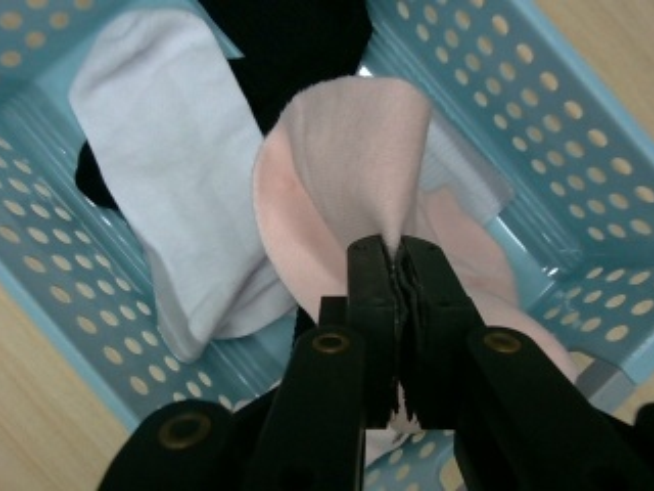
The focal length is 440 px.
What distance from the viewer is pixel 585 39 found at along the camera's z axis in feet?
0.805

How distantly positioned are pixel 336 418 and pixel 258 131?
0.601ft

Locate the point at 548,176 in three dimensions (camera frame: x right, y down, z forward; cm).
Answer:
(11.2, -3.5, 21.9)

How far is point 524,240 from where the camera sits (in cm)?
23.8

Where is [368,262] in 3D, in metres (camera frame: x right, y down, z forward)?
(0.009, 0.004, 0.096)

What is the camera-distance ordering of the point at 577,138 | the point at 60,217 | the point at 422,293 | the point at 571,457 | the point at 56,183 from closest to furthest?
1. the point at 571,457
2. the point at 422,293
3. the point at 577,138
4. the point at 60,217
5. the point at 56,183

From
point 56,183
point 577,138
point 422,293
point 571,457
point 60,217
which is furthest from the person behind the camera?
point 56,183

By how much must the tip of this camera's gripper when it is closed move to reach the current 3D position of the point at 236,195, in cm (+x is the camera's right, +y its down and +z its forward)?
(-5.8, -3.2, 10.3)

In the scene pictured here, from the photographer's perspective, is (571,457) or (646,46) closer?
(571,457)

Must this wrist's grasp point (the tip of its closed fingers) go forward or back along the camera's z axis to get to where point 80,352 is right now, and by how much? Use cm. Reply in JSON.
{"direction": "forward", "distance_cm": 4.5}

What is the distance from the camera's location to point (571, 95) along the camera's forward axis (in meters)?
0.171

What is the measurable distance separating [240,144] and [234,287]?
7.0 centimetres

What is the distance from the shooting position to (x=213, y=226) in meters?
0.216

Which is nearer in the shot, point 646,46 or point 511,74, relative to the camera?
point 511,74

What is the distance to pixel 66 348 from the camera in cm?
15.6

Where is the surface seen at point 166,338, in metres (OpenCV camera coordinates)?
(-0.074, 0.043, 0.208)

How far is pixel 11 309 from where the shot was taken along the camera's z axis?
24.1 cm

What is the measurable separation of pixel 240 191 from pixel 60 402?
148 mm

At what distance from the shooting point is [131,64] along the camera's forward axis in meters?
0.238

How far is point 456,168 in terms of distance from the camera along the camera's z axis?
0.234 meters

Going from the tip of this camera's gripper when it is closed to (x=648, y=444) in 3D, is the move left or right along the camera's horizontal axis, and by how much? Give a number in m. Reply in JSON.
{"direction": "right", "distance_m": 0.026}

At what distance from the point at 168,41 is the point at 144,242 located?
0.351 feet

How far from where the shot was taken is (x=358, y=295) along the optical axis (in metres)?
0.083

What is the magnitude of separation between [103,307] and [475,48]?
0.199 metres

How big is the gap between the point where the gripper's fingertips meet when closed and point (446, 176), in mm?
140

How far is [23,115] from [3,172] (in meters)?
0.058

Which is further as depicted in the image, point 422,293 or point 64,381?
point 64,381
